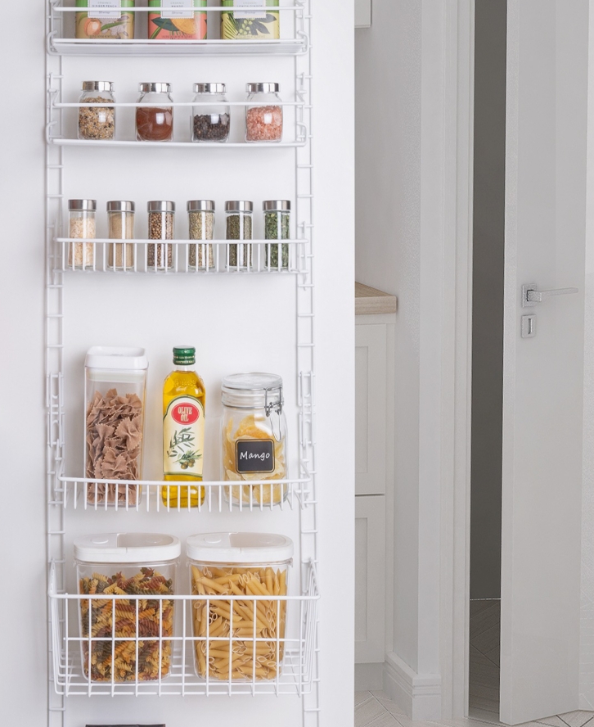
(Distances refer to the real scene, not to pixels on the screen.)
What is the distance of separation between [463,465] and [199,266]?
51.9 inches

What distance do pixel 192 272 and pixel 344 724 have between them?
82 cm

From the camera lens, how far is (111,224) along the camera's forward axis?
5.93ft

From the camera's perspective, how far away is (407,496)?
2.96 m

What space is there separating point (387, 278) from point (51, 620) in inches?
61.8

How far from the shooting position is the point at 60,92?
1.85m

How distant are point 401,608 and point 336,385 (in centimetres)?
126

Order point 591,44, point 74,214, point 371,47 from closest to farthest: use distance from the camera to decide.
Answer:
point 74,214 → point 591,44 → point 371,47

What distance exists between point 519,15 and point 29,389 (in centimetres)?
155

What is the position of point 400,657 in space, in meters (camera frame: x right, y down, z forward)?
(0.27, 0.78, 3.02)

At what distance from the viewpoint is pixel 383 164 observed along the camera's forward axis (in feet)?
10.2

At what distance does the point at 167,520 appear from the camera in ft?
6.35

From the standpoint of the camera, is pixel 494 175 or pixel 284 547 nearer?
pixel 284 547

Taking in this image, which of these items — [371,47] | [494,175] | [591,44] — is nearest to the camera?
[591,44]

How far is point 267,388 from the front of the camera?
1.80 metres

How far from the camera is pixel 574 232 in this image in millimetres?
2776

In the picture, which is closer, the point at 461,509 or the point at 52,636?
the point at 52,636

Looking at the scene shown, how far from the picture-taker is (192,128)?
1.82m

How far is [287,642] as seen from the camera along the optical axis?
193 cm

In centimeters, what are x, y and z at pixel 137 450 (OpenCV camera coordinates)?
(-26, 14, 181)

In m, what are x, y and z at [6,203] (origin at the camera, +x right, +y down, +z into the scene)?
(-0.48, -0.27, 1.87)

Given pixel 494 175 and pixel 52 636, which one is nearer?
pixel 52 636

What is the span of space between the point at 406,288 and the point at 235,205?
1.20 meters
